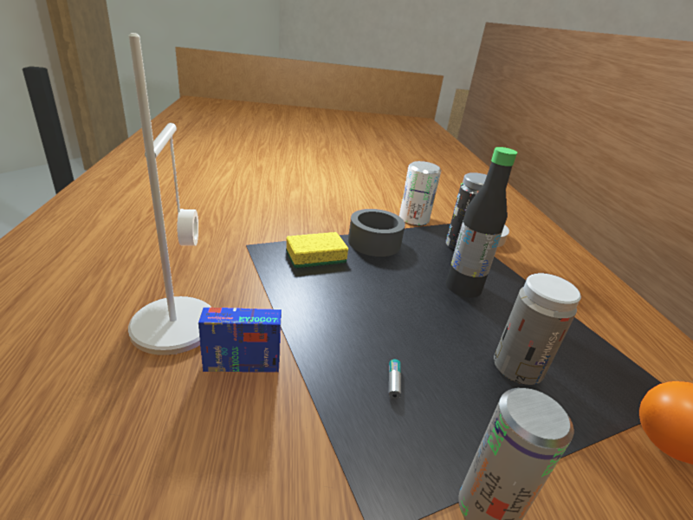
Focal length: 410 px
Operator: the camera and the box at (240, 340) less than 200mm apart?
Robot: No
Operator: Please report the distance between the lens and the can at (515, 456). (in millimeters) Answer in a sentence.
Robot: The distance between the lens and the can at (515, 456) is 300mm.
Operator: Estimate depth: the jar at (536, 328). (in millimeters) Answer in a sentence.
Robot: Looking through the camera, the jar at (536, 328) is about 467mm away.
